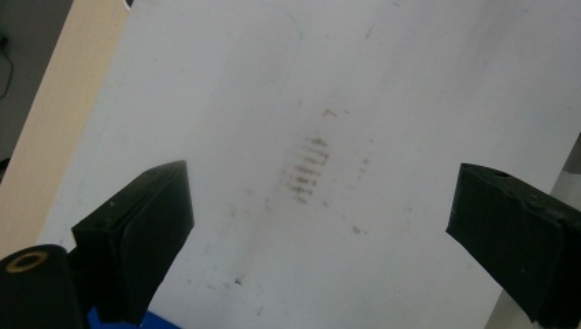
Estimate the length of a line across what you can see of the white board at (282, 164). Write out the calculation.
Actual span ≈ 54.7 cm
Edges: (70, 164), (562, 164)
Span in pixels = 562 - 70 = 492 px
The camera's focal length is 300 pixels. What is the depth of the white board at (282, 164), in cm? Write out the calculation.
Depth = focal length × actual span / span in pixels = 300 × 54.7 / 492 = 33.4 cm
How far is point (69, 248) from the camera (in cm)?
35.4
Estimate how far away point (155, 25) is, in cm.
34.5
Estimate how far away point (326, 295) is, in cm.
32.6
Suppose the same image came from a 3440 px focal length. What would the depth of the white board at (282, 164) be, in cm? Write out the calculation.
Depth = focal length × actual span / span in pixels = 3440 × 54.7 / 492 = 382.5 cm
